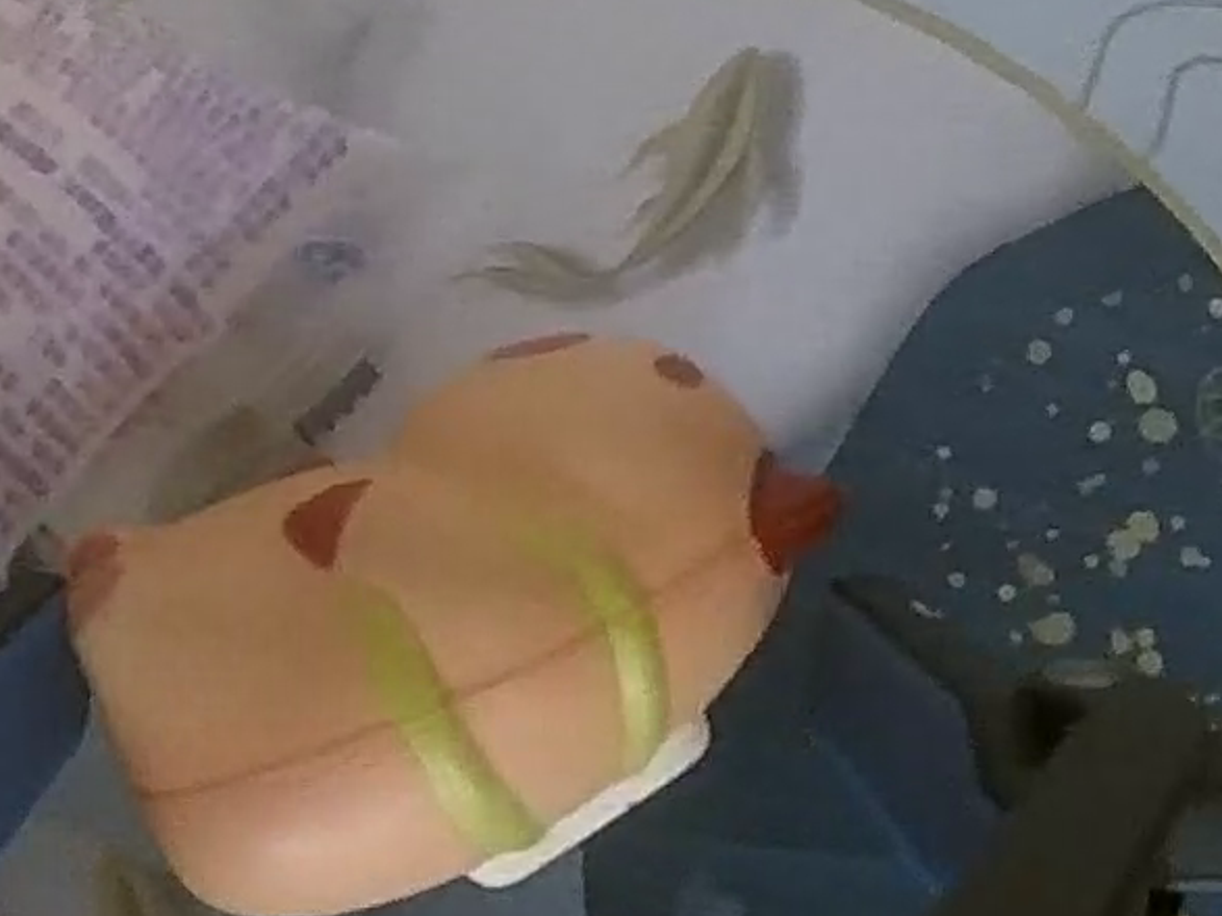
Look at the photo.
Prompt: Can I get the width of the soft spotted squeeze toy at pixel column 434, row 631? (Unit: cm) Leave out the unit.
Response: 3.6

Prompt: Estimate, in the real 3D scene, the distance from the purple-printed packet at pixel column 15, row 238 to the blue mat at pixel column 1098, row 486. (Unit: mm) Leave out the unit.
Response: 131

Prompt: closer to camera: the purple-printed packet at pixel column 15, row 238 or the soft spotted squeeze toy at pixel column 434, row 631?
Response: soft spotted squeeze toy

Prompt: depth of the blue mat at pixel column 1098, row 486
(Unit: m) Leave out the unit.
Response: 0.180

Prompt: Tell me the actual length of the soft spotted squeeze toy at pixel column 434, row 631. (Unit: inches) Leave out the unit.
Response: 2.3

